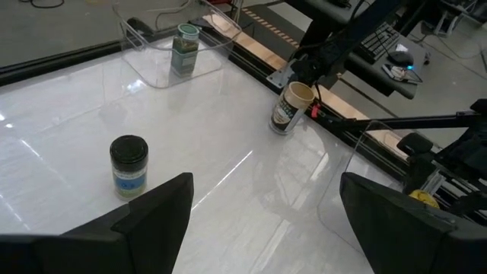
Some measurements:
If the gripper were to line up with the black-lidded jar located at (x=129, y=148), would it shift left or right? Left
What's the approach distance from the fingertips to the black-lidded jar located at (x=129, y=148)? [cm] About 18.6 centimeters
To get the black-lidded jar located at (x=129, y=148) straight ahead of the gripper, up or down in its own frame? Down
